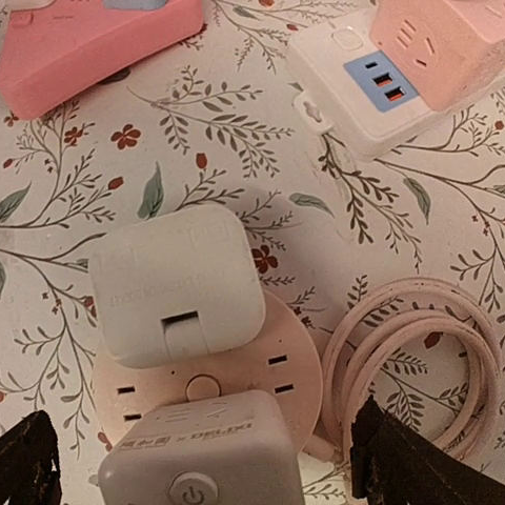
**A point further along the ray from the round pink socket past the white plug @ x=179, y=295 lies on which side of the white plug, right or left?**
left

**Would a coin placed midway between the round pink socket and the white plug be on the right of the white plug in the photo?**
yes

